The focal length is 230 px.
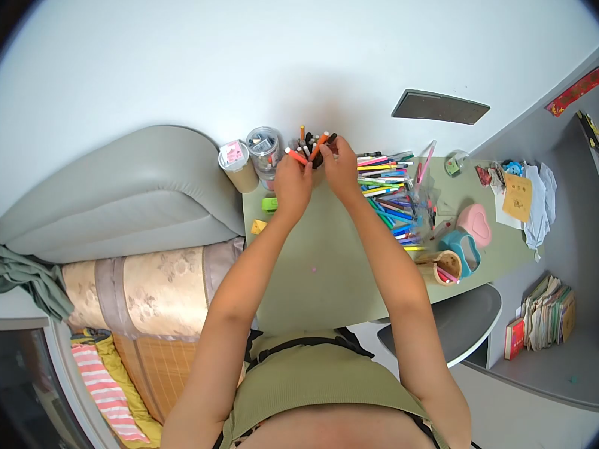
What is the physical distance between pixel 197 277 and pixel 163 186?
1.601 feet

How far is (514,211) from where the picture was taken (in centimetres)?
58.7

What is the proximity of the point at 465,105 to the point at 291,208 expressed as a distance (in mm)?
457

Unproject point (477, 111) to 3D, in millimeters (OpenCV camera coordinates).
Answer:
(425, -278, 378)

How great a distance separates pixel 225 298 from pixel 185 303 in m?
0.553

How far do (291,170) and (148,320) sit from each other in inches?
32.99

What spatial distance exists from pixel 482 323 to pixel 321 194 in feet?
2.111

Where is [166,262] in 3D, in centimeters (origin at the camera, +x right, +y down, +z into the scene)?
(-50.7, 14.1, 76.4)

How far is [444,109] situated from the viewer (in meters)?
0.390

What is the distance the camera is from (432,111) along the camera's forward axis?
15.69 inches

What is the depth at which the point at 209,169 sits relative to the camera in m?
0.425

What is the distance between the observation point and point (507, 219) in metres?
0.606

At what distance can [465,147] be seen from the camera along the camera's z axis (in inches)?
22.33

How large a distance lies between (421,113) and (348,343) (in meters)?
0.521

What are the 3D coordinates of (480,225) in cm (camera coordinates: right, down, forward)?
(53.3, 0.1, 52.5)

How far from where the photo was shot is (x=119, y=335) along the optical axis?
0.786m

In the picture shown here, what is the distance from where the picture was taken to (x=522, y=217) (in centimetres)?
56.3

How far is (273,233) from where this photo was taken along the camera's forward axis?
0.382 meters
